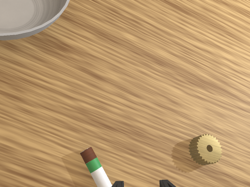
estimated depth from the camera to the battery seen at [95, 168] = 9 in
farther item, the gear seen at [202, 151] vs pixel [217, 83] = pixel [217, 83]
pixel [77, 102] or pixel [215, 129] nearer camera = pixel [77, 102]
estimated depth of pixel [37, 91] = 10 in
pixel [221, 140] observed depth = 12 in
